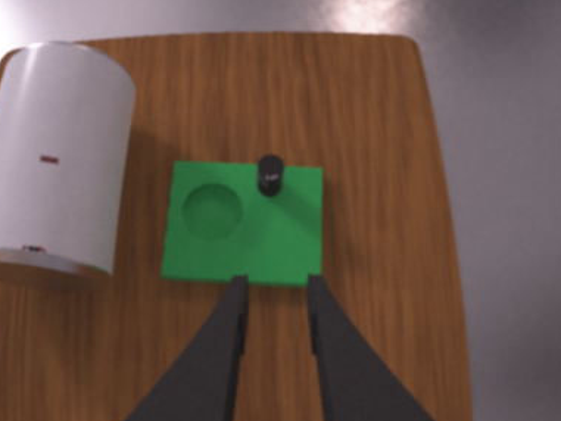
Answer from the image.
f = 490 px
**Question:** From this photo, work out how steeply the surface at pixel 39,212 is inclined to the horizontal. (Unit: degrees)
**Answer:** approx. 24 deg

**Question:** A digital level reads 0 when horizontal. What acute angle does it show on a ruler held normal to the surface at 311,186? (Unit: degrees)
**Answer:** approx. 90 deg

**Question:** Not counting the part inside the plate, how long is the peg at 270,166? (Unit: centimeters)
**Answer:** approx. 2.4 cm

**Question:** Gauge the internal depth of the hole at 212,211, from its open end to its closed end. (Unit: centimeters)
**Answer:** approx. 0.6 cm

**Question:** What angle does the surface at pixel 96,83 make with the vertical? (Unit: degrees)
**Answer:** approx. 44 deg

